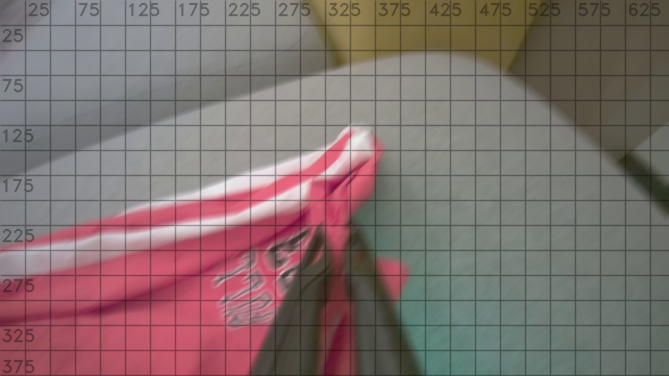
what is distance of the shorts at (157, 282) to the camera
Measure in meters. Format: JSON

{"answer_m": 0.148}

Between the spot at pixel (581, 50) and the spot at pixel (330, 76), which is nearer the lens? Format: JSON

{"answer": "spot at pixel (330, 76)"}

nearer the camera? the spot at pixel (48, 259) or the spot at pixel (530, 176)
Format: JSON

{"answer": "spot at pixel (48, 259)"}

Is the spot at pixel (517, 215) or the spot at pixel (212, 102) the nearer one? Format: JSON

{"answer": "spot at pixel (517, 215)"}

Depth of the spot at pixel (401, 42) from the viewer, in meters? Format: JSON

{"answer_m": 0.361}

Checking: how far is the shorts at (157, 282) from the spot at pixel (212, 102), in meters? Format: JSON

{"answer_m": 0.304}

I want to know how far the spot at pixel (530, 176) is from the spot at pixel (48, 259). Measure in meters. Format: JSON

{"answer_m": 0.323}

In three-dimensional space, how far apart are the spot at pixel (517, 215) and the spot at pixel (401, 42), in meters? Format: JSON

{"answer_m": 0.311}

